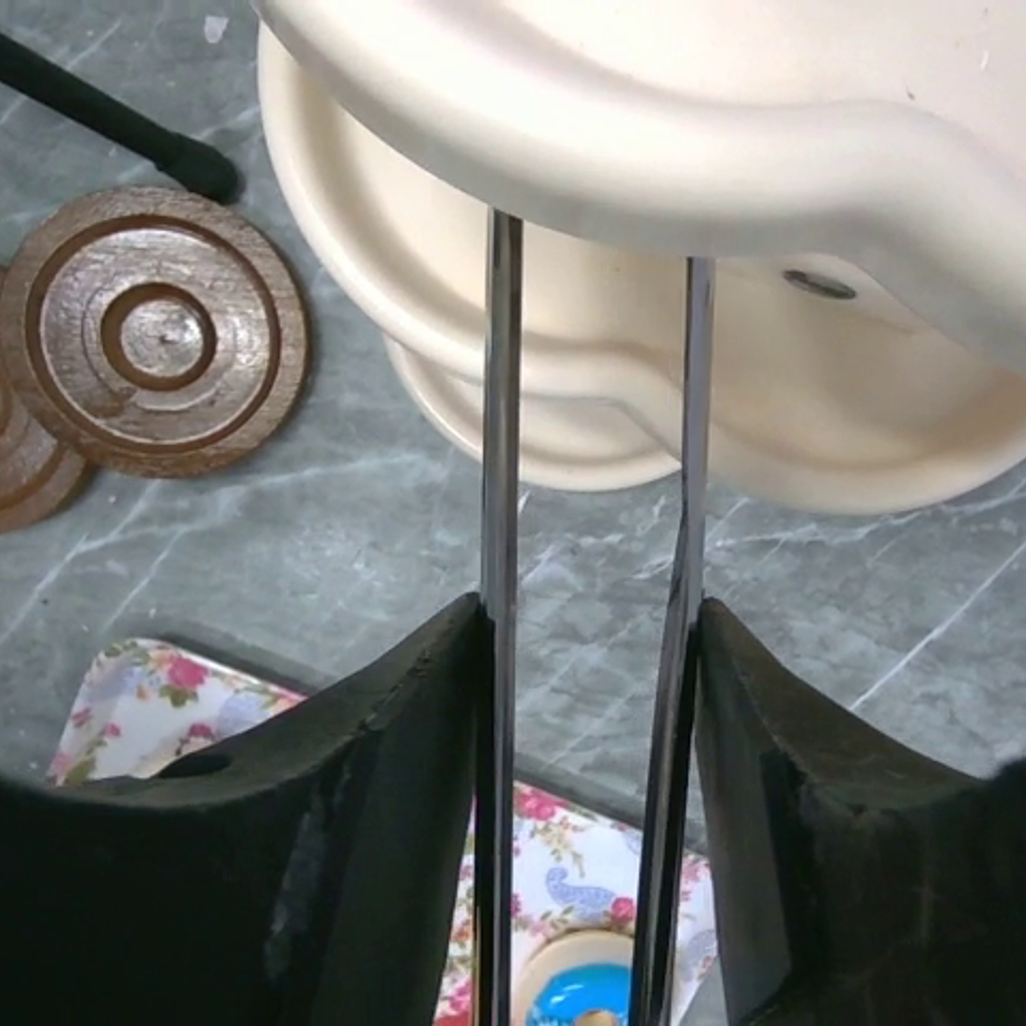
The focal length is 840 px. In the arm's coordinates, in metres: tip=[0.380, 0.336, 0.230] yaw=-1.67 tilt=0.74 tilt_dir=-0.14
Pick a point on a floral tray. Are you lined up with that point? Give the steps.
Floral tray: pixel (154, 704)
Going straight down, the gripper lands at: (592, 489)
Offset right in the picture: about -0.189 m
Offset up in the picture: about -0.095 m
Picture right, in the arm's axes = (cos(yaw), sin(yaw)) = (cos(-1.67), sin(-1.67)) = (-0.099, -0.995)
Picture up, in the arm's axes = (-sin(yaw), cos(yaw)) = (0.995, -0.099)
Move = offset right * picture right + offset up * picture up = -0.189 * (-0.099, -0.995) + (-0.095) * (0.995, -0.099) = (-0.076, 0.197) m
New position = tip + move = (0.380, 0.336) + (-0.076, 0.197) = (0.304, 0.533) m
Distance to move = sqrt((-0.076)^2 + 0.197^2) = 0.211 m
Lined up (within 0.02 m)? 0.211 >= 0.02, so no
